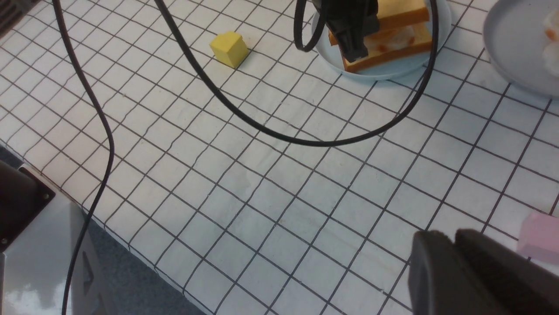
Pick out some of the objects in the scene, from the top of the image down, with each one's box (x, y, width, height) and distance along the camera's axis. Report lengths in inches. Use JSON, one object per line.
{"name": "gray plate", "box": [483, 0, 76, 97], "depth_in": 20.1}
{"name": "light blue plate", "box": [311, 0, 141, 80], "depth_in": 20.7}
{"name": "bread slice", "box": [342, 23, 90, 50], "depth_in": 20.1}
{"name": "white food piece", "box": [385, 26, 30, 25], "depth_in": 20.3}
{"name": "yellow cube", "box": [210, 31, 38, 37], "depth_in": 22.0}
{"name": "pink block", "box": [517, 213, 42, 51], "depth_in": 14.5}

